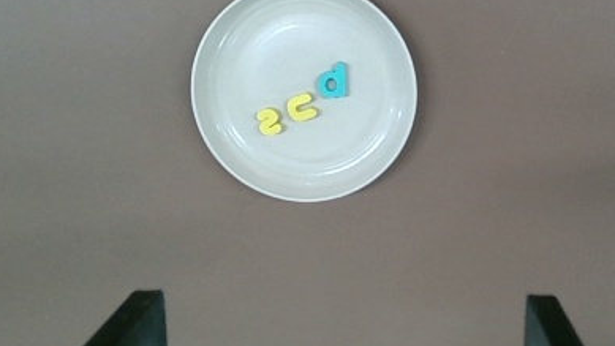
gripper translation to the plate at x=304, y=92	2.5 inches left / 0.3 inches up / 15.6 inches forward
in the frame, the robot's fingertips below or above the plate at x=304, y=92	below
